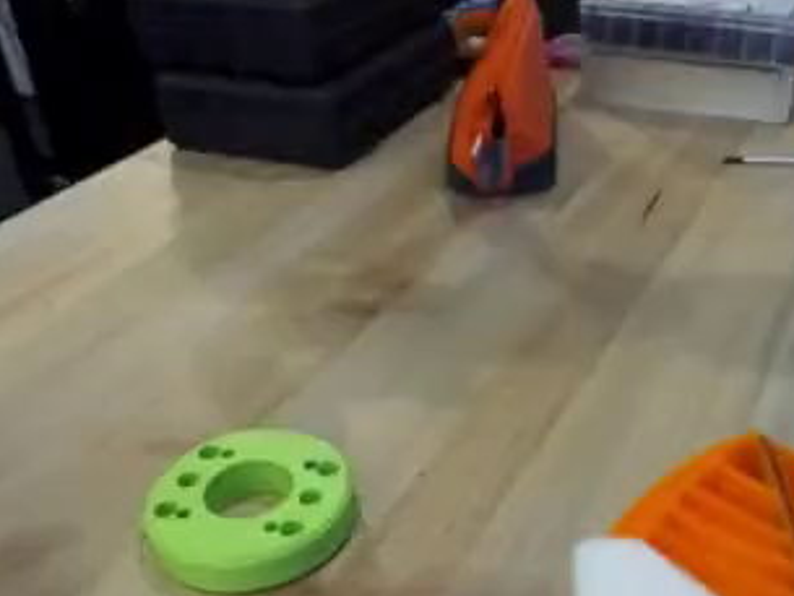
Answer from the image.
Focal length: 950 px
What distance is the lime-green disc near [253, 511] from the camera at? A rough figure will do.
Answer:
0.42 m.
Could you tell me the width of the lime-green disc near [253, 511]? A rough figure will do.
Answer:
0.09 m.
